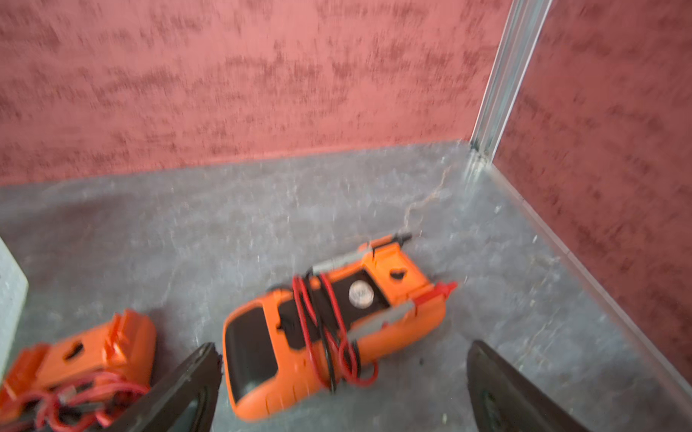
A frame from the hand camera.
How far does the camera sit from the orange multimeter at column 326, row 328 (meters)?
0.182 meters from the camera.
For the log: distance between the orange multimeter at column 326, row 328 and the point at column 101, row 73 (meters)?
About 0.453 meters apart.
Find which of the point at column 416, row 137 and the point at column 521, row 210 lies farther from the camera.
The point at column 416, row 137, I'd say.
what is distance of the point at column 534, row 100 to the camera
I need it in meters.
The point at column 534, row 100 sits about 0.366 meters away.
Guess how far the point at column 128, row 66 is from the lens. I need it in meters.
The depth is 0.344 meters.
